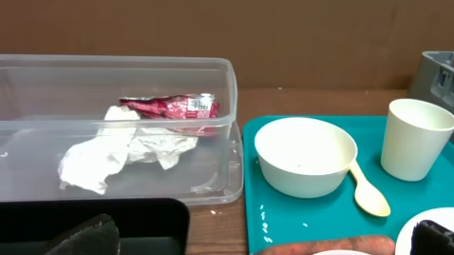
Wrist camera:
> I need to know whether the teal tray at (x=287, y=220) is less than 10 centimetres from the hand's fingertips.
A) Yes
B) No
B
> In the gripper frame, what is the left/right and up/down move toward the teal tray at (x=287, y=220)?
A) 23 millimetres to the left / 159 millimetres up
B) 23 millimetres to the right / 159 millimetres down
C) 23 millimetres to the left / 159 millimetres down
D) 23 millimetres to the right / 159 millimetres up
B
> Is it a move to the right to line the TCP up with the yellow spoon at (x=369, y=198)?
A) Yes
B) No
A
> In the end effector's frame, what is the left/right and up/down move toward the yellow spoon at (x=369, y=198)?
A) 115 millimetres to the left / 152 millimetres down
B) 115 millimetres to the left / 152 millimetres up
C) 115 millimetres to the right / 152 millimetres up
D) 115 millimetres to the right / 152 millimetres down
D
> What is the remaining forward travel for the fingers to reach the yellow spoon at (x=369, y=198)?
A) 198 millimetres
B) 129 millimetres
A
